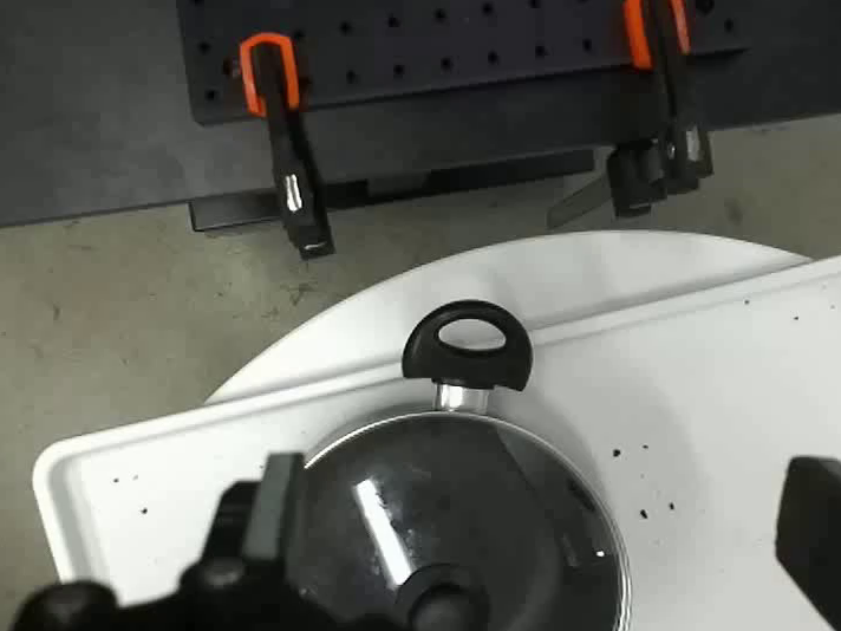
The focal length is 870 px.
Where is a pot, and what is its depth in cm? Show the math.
Position in the image: (455, 538)
Opposite edges: (346, 430), (621, 548)
Span in pixels = √((621 - 346)² + (548 - 430)²) = 299 px
Real span ≈ 19.6 cm
Depth = focal length × real span / span in pixels = 870 × 19.6 / 299 = 57.0 cm
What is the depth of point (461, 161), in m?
0.520
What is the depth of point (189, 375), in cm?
162.7
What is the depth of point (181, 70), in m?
0.522
